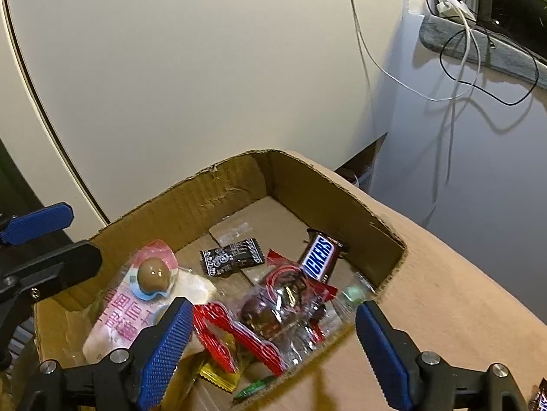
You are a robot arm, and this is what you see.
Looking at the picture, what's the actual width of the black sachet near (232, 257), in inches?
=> 1.0 in
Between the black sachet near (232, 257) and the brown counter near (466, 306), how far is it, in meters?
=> 0.211 m
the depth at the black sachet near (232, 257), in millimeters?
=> 220 mm
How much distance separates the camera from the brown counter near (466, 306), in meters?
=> 0.180 m
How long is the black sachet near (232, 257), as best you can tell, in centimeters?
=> 5.2 cm
